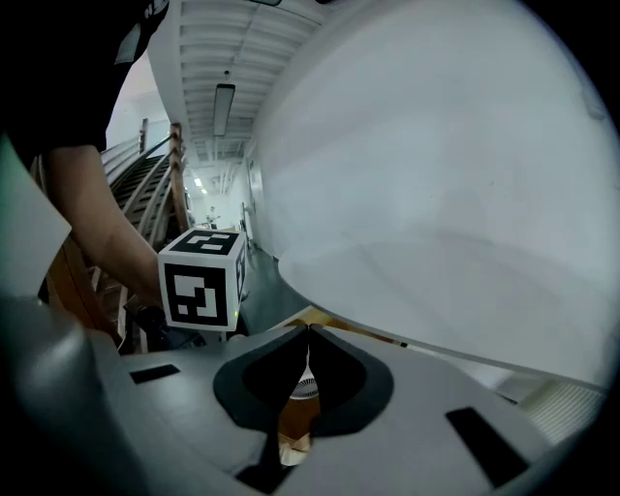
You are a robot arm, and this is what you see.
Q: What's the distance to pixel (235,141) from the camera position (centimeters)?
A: 249.4 cm
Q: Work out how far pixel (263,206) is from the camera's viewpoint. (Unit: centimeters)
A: 229.6 cm
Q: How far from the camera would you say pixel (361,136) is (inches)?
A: 26.3 in
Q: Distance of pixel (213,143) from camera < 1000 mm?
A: no
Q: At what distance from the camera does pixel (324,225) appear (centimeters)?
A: 113.1 cm
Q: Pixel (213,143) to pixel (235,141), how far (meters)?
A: 0.495 m
